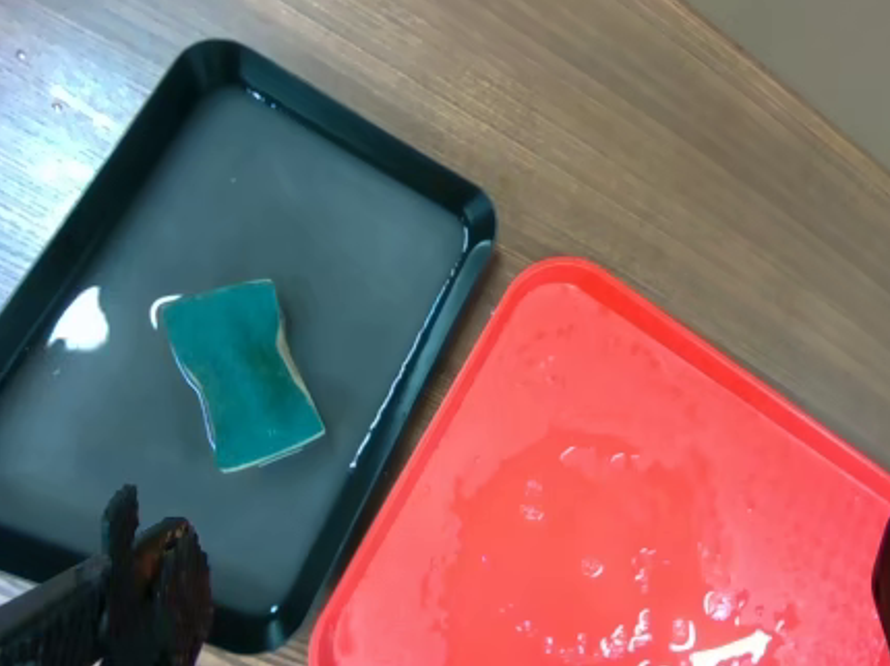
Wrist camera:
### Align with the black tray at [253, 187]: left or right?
Left

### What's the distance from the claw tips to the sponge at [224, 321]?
29.0 cm

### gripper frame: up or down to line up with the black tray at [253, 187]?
Down

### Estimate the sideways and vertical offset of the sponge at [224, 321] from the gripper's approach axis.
Left 16.0 cm, down 7.8 cm

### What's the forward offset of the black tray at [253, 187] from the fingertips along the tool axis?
29.8 cm

